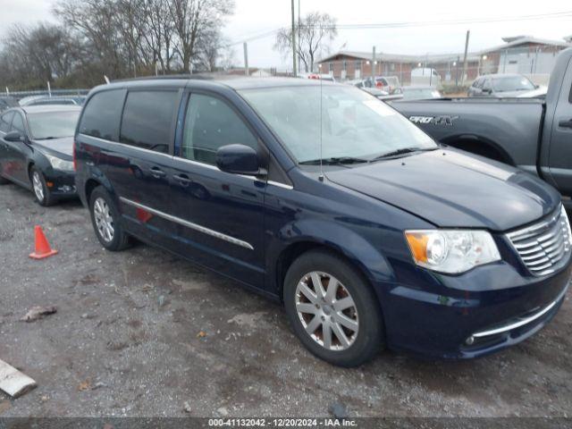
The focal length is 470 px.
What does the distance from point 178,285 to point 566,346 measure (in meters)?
3.16

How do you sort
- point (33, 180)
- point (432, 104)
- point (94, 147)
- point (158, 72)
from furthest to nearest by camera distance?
1. point (158, 72)
2. point (33, 180)
3. point (432, 104)
4. point (94, 147)

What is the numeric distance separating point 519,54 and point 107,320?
36028 mm

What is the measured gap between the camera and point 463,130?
5551mm

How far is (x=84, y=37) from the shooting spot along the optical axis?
43312 mm

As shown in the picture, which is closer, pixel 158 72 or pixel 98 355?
pixel 98 355

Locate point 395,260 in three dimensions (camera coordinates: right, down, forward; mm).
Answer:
(595, 250, 2537)

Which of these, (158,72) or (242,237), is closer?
(242,237)

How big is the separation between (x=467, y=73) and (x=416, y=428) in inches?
1595

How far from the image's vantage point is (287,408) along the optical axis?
8.79 feet

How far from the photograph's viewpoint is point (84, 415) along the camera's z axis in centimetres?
267

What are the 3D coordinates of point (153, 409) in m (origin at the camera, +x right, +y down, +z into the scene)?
(-0.77, 1.13, 2.70)

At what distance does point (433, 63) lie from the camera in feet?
146

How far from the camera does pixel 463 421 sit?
8.33 feet

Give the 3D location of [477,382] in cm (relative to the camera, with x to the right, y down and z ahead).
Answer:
(118, 104, 287)

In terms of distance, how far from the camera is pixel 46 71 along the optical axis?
165 ft

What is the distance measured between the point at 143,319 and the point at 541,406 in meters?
2.83

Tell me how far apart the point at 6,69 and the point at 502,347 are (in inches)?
2396

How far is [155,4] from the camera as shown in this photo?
135 ft

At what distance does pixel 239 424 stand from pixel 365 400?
0.75m

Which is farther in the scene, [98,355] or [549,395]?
[98,355]

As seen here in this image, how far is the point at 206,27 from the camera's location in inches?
1729

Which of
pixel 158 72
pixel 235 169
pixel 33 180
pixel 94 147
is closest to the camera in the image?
pixel 235 169
